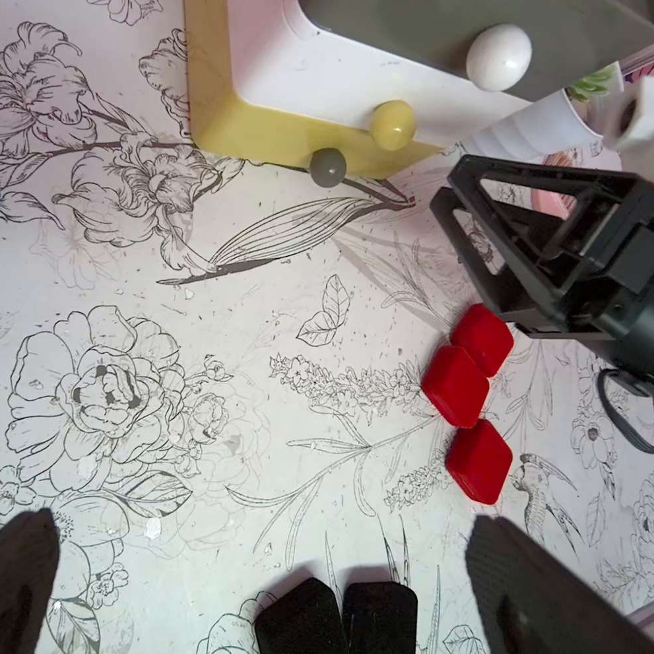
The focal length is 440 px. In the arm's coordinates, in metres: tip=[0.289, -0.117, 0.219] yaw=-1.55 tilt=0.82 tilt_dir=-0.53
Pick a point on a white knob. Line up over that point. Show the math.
White knob: at (499, 55)
Spot straight below the gripper: (97, 440)
Error right in the picture ≈ 0.144 m
Error up in the picture ≈ 0.179 m
Picture right, in the arm's axes = (cos(yaw), sin(yaw)) = (cos(-1.55), sin(-1.55)) = (0.021, -1.000)
Picture up, in the arm's axes = (-sin(yaw), cos(yaw)) = (1.000, 0.021)
Move = error right · picture right + error up · picture up = 0.144 · (0.021, -1.000) + 0.179 · (1.000, 0.021) = (0.182, -0.140) m
New position = tip + move = (0.289, -0.117) + (0.182, -0.140) = (0.471, -0.257) m
Length of the move = √(0.182² + (-0.140)²) = 0.230 m
Lined up before the move (within 0.02 m)? 0.230 ≥ 0.02, so no
